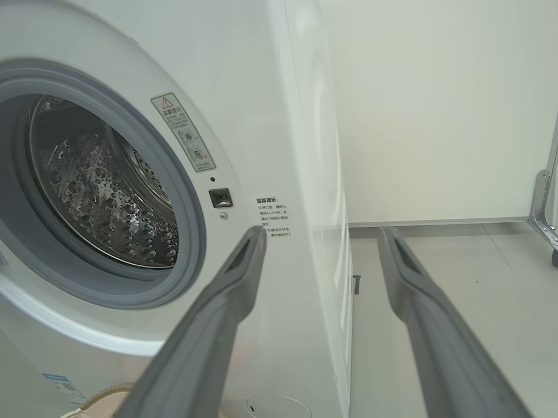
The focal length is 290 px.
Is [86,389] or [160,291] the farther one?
[86,389]

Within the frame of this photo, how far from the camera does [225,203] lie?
317 mm

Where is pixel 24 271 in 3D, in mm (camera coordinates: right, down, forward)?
(-390, 97, 457)

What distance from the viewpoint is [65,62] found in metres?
0.294

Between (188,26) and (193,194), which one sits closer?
(188,26)

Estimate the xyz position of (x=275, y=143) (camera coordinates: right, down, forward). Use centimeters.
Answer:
(-0.4, -5.9, 26.1)

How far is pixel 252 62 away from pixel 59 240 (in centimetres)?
45.1

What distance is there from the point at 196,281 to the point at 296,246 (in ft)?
0.526

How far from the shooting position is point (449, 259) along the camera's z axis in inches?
32.24

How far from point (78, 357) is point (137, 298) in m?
0.209

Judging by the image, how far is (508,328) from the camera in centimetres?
56.9

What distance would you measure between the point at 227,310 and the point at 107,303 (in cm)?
45.5

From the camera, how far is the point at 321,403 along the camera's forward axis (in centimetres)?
42.3

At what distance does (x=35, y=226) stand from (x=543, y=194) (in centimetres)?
120.5

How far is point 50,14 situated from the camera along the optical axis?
0.909 feet

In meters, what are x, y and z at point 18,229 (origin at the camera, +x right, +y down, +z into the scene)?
(-0.374, 0.030, 0.434)

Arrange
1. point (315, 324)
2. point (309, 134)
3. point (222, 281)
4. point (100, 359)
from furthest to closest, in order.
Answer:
point (100, 359)
point (315, 324)
point (309, 134)
point (222, 281)

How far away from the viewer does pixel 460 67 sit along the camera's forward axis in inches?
27.86

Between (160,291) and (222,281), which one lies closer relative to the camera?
(222,281)

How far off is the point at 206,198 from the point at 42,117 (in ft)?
1.004

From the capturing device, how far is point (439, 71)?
0.725 m

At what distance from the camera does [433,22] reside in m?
0.685

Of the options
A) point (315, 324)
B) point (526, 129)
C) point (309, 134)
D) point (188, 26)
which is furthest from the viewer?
point (526, 129)
